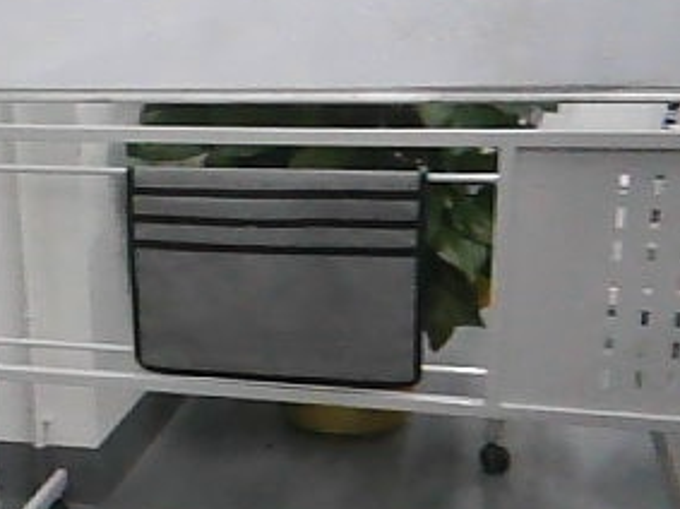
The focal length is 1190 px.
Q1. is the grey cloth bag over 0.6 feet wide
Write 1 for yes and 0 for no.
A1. 1

